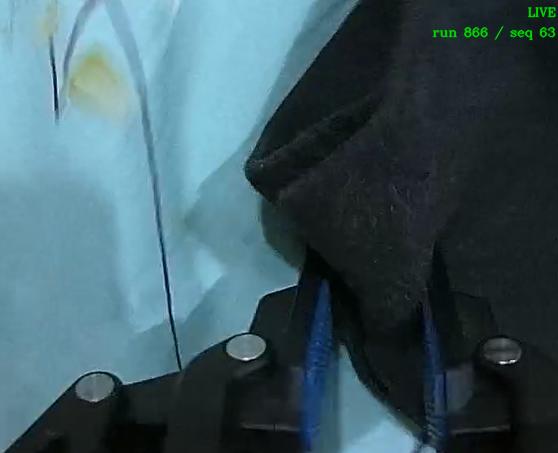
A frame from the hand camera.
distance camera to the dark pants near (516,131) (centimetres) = 14.7
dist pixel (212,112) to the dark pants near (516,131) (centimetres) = 10.3
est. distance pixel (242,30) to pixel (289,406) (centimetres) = 13.9
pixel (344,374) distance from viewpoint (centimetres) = 14.6
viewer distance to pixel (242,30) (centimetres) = 17.4
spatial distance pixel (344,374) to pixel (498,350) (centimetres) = 7.2
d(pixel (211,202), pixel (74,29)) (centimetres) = 8.3
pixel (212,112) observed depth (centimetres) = 17.0
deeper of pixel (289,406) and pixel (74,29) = pixel (74,29)
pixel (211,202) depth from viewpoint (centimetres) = 16.6
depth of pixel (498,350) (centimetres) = 7.9
